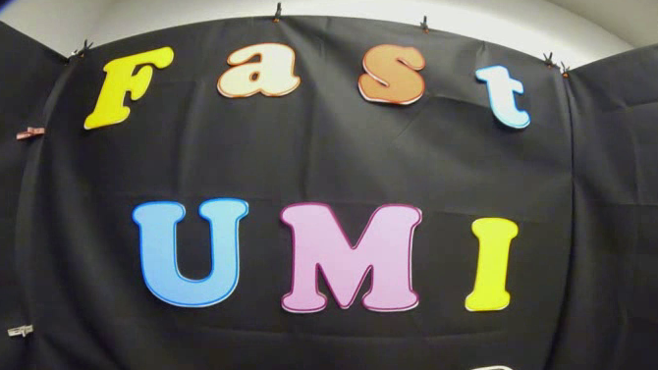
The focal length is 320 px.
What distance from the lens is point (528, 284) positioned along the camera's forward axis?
779 mm

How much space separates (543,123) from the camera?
0.943 meters

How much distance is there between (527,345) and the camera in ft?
2.386

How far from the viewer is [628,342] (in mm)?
495

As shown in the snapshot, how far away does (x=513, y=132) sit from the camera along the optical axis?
919 mm

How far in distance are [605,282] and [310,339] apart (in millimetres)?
899

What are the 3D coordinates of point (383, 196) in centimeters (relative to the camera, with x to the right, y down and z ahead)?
(13.9, 3.3, 82.0)

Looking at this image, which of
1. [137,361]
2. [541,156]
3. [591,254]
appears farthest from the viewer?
[541,156]

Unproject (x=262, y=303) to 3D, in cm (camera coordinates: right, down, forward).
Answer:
(-16.9, 32.5, 72.7)

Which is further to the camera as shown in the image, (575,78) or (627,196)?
(575,78)

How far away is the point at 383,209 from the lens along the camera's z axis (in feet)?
2.644

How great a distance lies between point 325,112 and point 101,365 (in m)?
1.061

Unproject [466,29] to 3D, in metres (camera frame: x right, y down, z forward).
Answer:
(0.513, -0.772, 1.089)

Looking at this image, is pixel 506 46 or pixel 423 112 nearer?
pixel 423 112

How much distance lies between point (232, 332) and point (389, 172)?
624 mm

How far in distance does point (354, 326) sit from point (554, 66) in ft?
4.638

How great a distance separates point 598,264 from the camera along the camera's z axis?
70.6 centimetres

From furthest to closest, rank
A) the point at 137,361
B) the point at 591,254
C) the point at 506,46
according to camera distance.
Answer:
the point at 506,46
the point at 591,254
the point at 137,361

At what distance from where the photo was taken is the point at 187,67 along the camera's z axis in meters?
0.904

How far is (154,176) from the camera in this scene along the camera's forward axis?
800mm

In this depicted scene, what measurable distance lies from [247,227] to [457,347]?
674mm

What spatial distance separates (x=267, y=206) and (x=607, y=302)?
1.037 meters

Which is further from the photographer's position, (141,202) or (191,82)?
(191,82)
